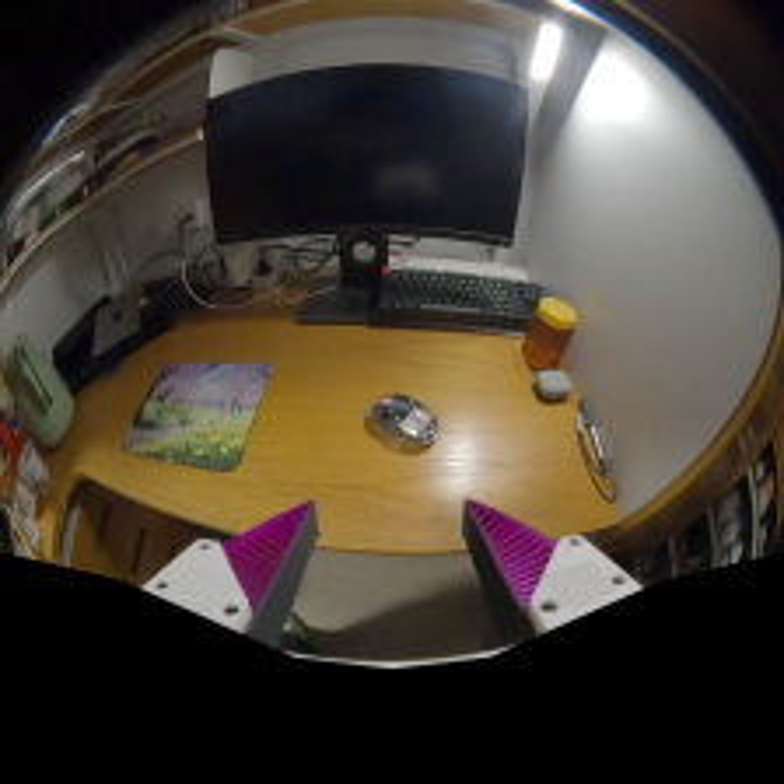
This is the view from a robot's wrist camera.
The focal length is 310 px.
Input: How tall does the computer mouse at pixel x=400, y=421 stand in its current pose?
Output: I'd say 0.029 m.
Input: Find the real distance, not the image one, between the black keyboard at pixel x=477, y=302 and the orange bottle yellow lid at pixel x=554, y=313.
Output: 0.162 m or so.
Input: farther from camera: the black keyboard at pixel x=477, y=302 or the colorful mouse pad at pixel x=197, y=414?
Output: My answer is the black keyboard.
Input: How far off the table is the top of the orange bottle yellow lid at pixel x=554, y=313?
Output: Its top is 0.117 m up.
